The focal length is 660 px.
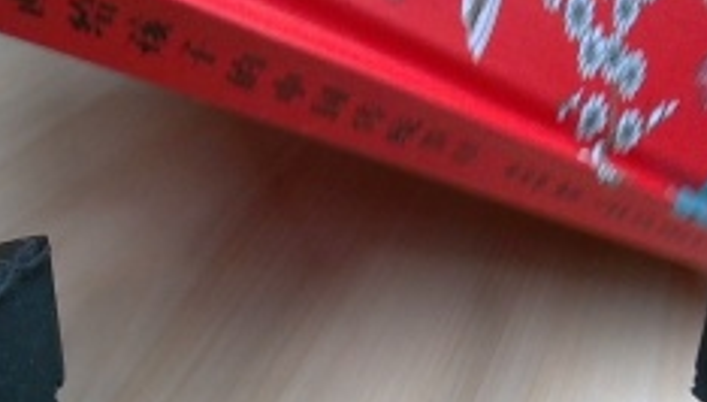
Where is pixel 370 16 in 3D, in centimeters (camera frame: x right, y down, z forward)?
(0.2, -2.4, 8.7)

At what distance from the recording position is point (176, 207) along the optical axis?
0.603ft

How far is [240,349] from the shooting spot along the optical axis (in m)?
0.156

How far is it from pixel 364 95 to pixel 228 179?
0.379 ft

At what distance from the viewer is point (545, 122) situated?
0.108 metres

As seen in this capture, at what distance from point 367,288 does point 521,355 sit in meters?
0.044

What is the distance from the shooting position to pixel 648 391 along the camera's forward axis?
175 millimetres

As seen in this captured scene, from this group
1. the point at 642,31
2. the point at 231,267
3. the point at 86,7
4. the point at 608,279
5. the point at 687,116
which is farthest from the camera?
the point at 608,279

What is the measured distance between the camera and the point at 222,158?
0.202m

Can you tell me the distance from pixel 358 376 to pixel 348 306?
2.1 centimetres

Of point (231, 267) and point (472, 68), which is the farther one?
point (231, 267)

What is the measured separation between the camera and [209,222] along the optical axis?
182mm

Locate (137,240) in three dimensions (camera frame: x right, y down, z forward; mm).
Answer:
(-58, 11, 173)

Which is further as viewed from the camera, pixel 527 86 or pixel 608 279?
pixel 608 279

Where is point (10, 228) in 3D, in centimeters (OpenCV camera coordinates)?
(-8.9, 0.7, 16.6)

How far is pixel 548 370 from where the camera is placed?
0.567 feet

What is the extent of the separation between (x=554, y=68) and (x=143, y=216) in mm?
118

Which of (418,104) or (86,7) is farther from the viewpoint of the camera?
(418,104)

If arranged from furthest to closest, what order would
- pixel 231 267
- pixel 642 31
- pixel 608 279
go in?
pixel 608 279 → pixel 231 267 → pixel 642 31

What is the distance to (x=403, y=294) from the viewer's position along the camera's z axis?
180 millimetres

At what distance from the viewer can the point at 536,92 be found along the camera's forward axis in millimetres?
104

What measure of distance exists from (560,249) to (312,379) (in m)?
0.094

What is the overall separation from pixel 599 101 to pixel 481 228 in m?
0.085
